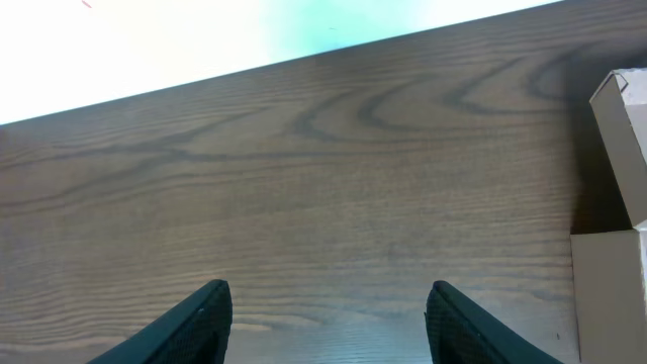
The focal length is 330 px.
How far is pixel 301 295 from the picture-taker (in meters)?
0.401

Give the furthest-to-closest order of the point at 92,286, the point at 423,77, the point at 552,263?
1. the point at 92,286
2. the point at 423,77
3. the point at 552,263

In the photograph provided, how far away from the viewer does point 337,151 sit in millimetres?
427

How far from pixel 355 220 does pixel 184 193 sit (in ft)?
0.787

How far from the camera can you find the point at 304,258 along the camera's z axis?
40.9cm

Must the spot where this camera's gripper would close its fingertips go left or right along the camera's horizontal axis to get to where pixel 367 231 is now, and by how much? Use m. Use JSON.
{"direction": "right", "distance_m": 0.052}

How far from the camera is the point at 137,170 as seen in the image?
0.476m

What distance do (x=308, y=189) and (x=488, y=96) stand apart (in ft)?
0.829

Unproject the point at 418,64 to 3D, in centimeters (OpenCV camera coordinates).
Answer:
(12.1, -15.5, 42.9)

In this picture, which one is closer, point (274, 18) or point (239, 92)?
point (274, 18)

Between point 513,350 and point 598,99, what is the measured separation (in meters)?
0.361

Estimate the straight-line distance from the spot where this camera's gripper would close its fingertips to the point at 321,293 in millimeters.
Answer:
319

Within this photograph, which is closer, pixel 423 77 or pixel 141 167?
pixel 423 77

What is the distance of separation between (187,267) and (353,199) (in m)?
0.237

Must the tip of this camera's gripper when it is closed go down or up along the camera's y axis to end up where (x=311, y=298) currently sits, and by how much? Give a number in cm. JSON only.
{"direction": "down", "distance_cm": 10.8}

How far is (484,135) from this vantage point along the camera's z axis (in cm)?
39.7

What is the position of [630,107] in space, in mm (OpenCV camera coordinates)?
(293, -72, 312)

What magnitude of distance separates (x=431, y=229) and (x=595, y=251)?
0.513 ft

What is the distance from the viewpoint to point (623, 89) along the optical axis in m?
0.299

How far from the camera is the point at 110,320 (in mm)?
440

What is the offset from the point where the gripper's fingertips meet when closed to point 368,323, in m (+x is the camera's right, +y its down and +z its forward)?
(0.051, 0.130, 0.287)

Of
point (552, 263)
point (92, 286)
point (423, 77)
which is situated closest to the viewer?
point (552, 263)

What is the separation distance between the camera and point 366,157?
41.9 cm

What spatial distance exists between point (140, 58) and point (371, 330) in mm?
444

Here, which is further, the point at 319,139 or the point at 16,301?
the point at 16,301

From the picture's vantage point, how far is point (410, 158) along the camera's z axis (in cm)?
40.8

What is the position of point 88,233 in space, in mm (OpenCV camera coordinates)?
(-344, 74, 471)
